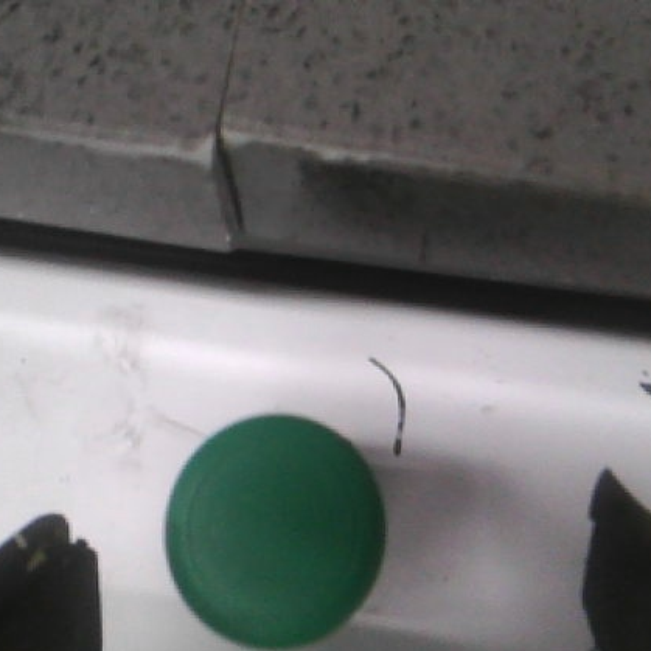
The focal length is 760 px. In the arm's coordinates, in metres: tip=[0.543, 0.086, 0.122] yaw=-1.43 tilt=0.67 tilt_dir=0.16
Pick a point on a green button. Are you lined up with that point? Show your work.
Green button: at (275, 513)
Going straight down, the gripper lands at: (342, 568)
Error right in the picture ≈ -0.011 m
Error up in the picture ≈ 0.009 m
Picture right, in the arm's axes = (cos(yaw), sin(yaw)) = (cos(-1.43), sin(-1.43)) = (0.140, -0.990)
Picture up, in the arm's axes = (-sin(yaw), cos(yaw)) = (0.990, 0.140)
Move = error right × picture right + error up × picture up = -0.011 × (0.140, -0.990) + 0.009 × (0.990, 0.140) = (0.007, 0.012) m
New position = tip + move = (0.543, 0.086) + (0.007, 0.012) = (0.550, 0.098) m
Distance to move = √(0.007² + 0.012²) = 0.014 m
Lined up (within 0.02 m)? 0.014 < 0.02, so yes
